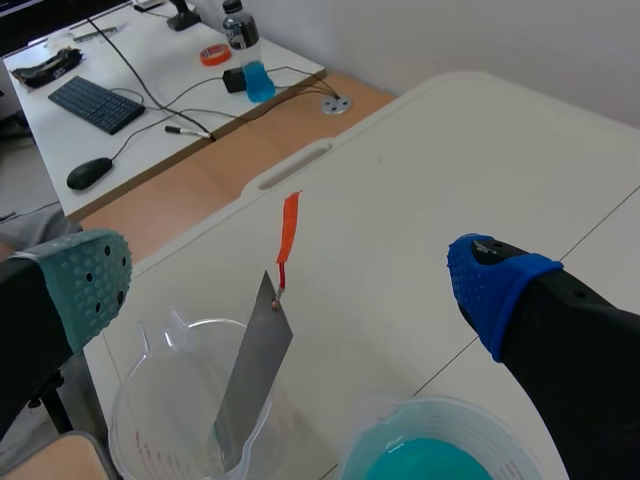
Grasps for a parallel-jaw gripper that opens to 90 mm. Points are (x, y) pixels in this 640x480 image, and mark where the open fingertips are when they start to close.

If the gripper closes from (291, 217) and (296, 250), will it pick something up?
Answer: No

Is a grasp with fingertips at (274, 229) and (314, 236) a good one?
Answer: Yes

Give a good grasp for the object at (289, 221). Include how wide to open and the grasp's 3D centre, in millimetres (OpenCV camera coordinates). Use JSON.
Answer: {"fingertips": [[277, 234], [309, 238]], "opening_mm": 33, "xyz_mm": [-31, -1, 372]}

